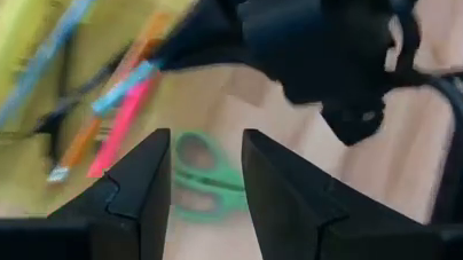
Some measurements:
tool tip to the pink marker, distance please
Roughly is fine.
0.23 m
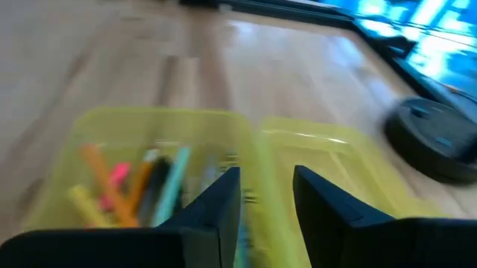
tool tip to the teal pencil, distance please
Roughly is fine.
0.10 m
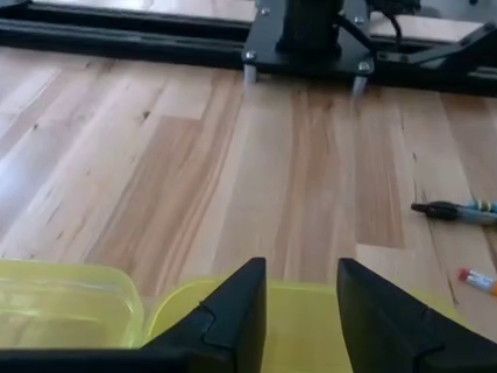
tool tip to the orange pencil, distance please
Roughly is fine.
0.17 m
